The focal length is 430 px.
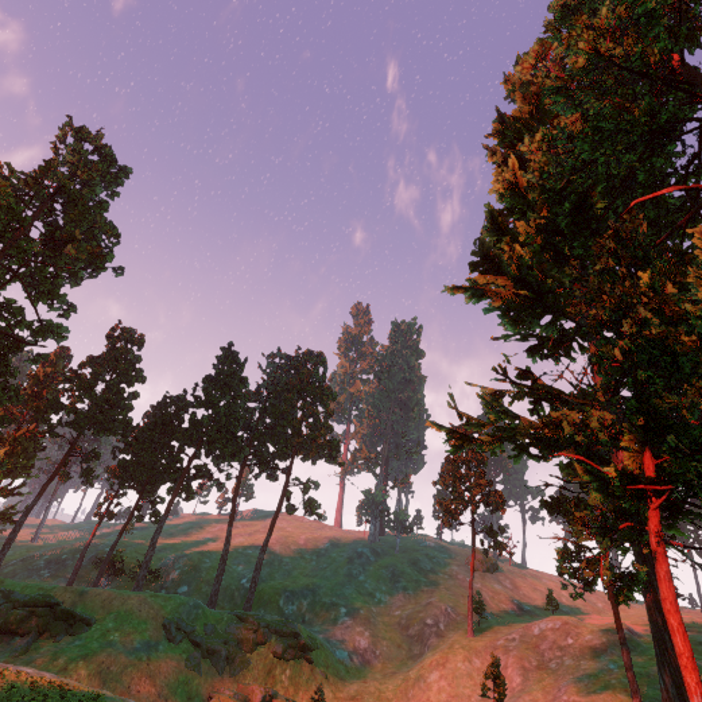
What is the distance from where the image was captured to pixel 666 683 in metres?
23.0

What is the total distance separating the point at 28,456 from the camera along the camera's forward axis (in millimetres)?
57574

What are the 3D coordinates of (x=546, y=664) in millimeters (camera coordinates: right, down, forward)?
(18599, 29748, 43938)

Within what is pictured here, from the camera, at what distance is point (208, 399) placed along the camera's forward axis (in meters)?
54.7

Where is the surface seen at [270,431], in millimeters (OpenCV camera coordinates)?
(-12344, 11958, 66250)

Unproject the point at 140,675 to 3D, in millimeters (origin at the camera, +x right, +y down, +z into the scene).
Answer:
(-16682, 25475, 35914)

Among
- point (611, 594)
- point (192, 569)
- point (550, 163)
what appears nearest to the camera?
point (550, 163)

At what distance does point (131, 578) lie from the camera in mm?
56704

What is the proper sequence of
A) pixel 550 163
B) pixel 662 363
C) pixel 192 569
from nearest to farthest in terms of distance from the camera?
pixel 662 363 < pixel 550 163 < pixel 192 569

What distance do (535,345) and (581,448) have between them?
55.5ft

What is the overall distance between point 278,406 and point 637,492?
49.3 m

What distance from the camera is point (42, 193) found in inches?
1771

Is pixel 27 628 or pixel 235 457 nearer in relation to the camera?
pixel 27 628

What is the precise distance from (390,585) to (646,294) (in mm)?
57758

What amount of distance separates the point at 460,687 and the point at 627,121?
4933 cm

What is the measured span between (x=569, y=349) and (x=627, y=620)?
172 feet

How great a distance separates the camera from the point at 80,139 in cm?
5045

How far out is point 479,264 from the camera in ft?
118

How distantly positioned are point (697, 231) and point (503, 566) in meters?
77.7

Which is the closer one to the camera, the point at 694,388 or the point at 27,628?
the point at 694,388

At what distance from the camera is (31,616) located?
1470 inches

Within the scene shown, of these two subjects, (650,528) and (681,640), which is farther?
(650,528)

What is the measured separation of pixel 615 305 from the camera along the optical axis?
22214 millimetres
